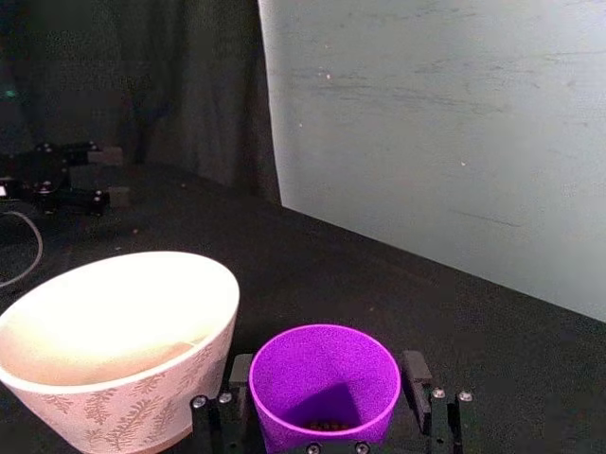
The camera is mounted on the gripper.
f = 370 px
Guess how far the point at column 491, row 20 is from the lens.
Roughly 56.1 cm.
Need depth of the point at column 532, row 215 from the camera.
Roughly 60.4 cm.
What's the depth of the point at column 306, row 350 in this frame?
Roughly 16.3 cm.
